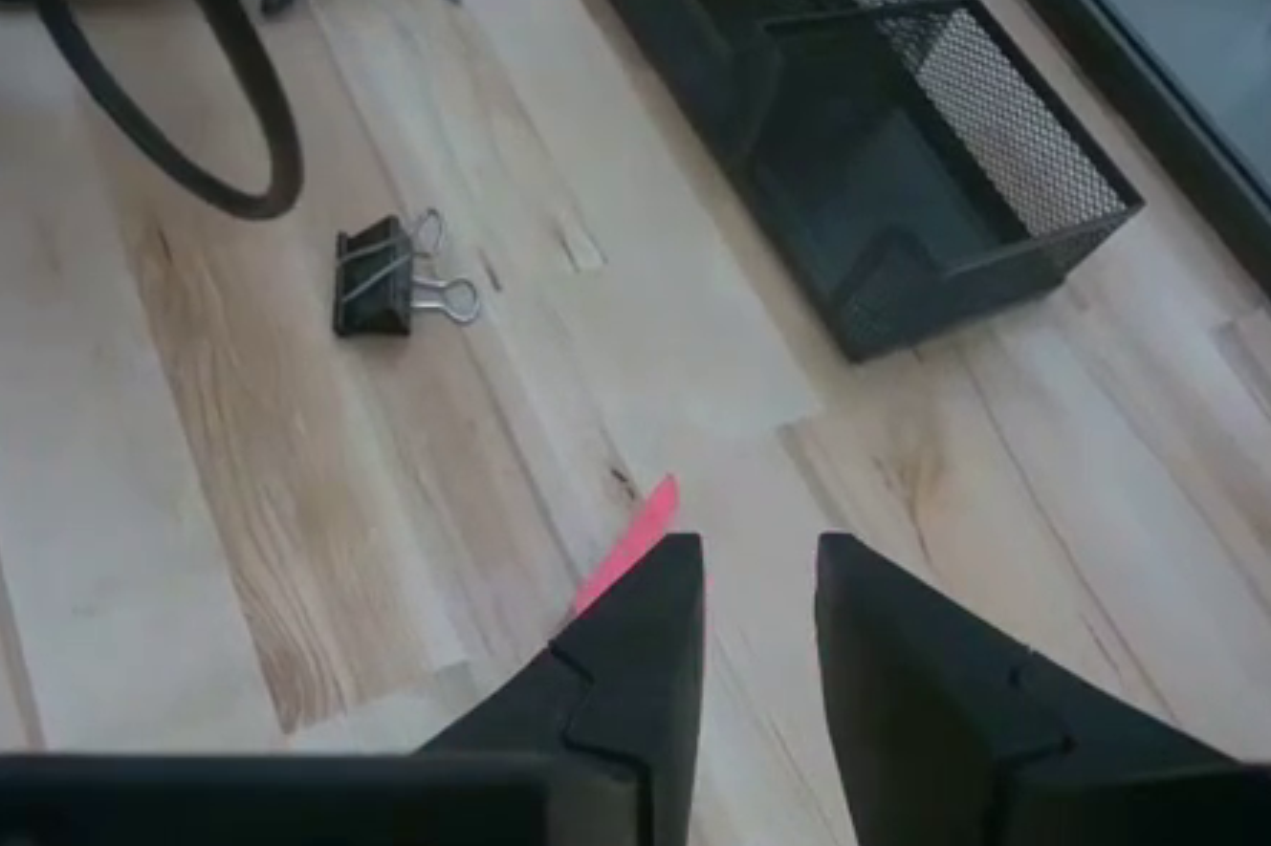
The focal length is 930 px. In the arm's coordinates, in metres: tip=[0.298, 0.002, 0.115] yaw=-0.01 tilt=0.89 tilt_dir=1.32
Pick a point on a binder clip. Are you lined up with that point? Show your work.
Binder clip: pixel (385, 291)
Where the gripper would land if lowered vertically: (555, 738)
Error right in the picture ≈ -0.056 m
Error up in the picture ≈ 0.114 m
Picture right, in the arm's axes = (cos(yaw), sin(yaw)) = (cos(-0.01), sin(-0.01)) = (1.000, -0.010)
Picture up, in the arm's axes = (-sin(yaw), cos(yaw)) = (0.010, 1.000)
Move = error right · picture right + error up · picture up = -0.056 · (1.000, -0.010) + 0.114 · (0.010, 1.000) = (-0.055, 0.115) m
Goal = tip + move = (0.298, 0.002) + (-0.055, 0.115) = (0.243, 0.117) m
Length of the move = √((-0.055)² + 0.115²) = 0.127 m
Lined up (within 0.02 m)? 0.127 ≥ 0.02, so no
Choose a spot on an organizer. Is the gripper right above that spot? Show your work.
Organizer: pixel (933, 187)
Where the gripper would land if lowered vertically: (555, 738)
Error right in the picture ≈ 0.136 m
Error up in the picture ≈ 0.209 m
Picture right, in the arm's axes = (cos(yaw), sin(yaw)) = (cos(-0.01), sin(-0.01)) = (1.000, -0.010)
Picture up, in the arm's axes = (-sin(yaw), cos(yaw)) = (0.010, 1.000)
Move = error right · picture right + error up · picture up = 0.136 · (1.000, -0.010) + 0.209 · (0.010, 1.000) = (0.138, 0.208) m
Goal = tip + move = (0.298, 0.002) + (0.138, 0.208) = (0.436, 0.210) m
Length of the move = √(0.138² + 0.208²) = 0.250 m
Lined up (within 0.02 m)? 0.250 ≥ 0.02, so no
